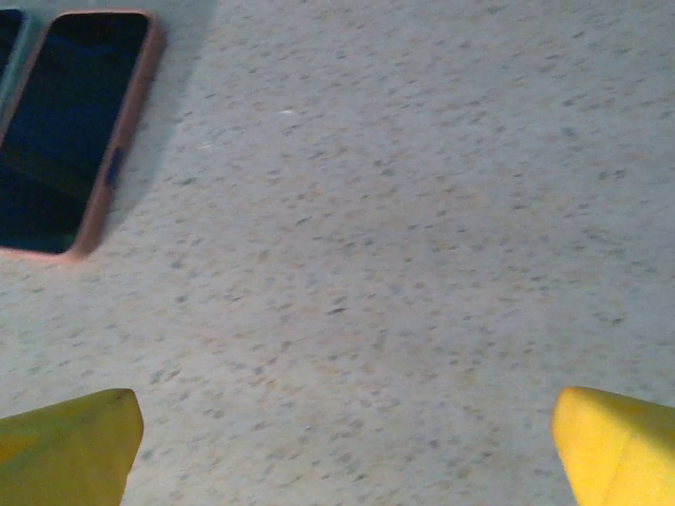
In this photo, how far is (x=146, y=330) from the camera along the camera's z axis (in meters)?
0.19

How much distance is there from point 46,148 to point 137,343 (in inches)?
4.78

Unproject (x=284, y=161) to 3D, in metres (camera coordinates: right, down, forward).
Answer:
(-0.027, -0.048, 0.206)

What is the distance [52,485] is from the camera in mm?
68

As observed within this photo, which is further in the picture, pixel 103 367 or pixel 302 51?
pixel 302 51

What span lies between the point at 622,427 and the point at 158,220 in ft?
0.66

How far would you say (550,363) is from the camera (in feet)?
0.53

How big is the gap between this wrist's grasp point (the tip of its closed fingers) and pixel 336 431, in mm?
81

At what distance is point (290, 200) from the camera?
19.9cm

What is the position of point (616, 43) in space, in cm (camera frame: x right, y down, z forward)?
(13.5, -10.4, 19.8)

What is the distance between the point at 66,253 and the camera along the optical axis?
201 mm

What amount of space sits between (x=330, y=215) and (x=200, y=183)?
0.07 m

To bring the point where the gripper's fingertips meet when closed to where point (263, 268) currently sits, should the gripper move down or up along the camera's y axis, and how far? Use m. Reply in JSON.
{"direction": "up", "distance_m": 0.029}

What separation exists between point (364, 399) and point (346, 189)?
9.5 centimetres

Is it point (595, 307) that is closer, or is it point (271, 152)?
point (595, 307)

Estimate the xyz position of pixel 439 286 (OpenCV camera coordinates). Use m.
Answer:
(0.043, 0.012, 0.177)

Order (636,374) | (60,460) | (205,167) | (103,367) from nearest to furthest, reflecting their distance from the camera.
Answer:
(60,460) < (636,374) < (103,367) < (205,167)

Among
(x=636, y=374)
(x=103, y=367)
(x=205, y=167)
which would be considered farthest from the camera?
(x=205, y=167)

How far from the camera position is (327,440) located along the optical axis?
0.17 m

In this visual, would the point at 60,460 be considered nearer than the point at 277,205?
Yes

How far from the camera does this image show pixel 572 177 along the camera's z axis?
0.598 ft

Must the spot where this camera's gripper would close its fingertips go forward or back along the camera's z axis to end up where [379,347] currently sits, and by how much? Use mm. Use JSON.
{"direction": "forward", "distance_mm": 80}

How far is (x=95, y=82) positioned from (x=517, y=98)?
0.23m

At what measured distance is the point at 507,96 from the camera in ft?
0.65

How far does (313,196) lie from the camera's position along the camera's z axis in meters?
0.20

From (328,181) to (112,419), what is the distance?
5.53 inches

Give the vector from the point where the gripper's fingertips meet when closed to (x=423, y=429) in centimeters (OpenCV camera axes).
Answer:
(3.2, 3.3, 6.9)
